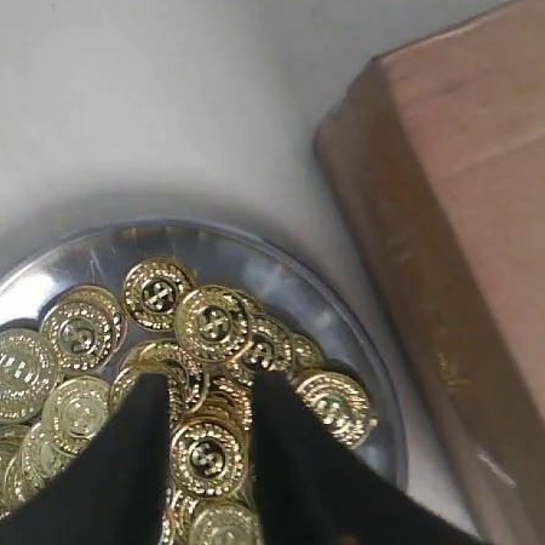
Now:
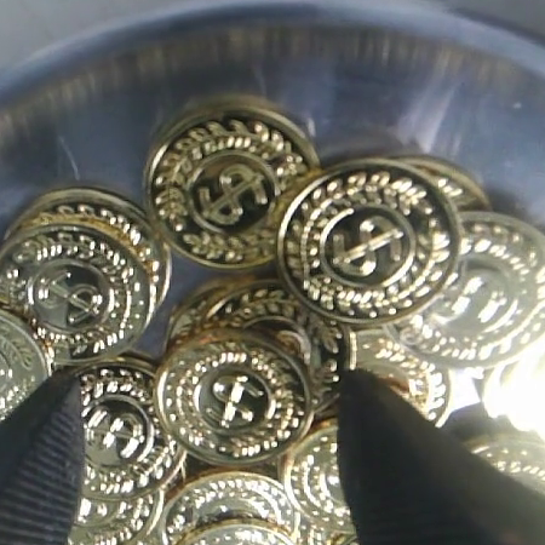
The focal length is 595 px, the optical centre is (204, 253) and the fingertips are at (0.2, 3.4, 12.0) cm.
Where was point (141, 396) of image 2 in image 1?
[101, 398]
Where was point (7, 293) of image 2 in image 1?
[48, 331]
